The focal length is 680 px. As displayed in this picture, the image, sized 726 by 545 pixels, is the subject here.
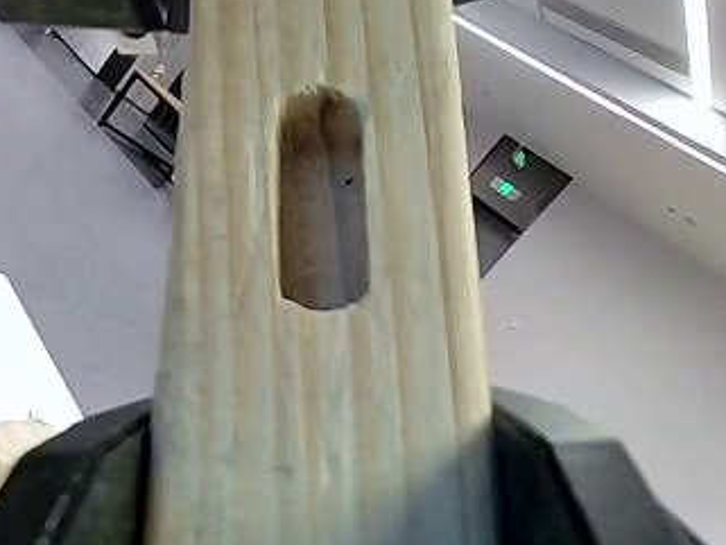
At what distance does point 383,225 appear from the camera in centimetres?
9.0

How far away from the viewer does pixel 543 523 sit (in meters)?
0.066

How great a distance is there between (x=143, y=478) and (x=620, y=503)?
51 mm

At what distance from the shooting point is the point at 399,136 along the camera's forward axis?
0.316 feet

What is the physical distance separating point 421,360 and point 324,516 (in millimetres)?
21

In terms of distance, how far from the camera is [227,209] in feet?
0.299

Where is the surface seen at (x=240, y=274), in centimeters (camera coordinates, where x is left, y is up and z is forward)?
(1.6, 0.0, 8.7)

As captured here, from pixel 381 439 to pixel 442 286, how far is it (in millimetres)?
21

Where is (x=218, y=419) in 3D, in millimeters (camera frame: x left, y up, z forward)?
(17, -17, 78)

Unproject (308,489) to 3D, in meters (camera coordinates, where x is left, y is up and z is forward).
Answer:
(0.006, -0.024, 0.075)

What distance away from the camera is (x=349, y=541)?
7.3 centimetres

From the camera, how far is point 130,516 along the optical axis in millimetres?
72

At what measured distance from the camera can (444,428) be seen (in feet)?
0.256

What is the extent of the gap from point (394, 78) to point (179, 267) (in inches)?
1.61

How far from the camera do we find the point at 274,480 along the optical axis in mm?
75

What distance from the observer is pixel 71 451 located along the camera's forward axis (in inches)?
2.70

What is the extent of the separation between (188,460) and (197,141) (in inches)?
1.74
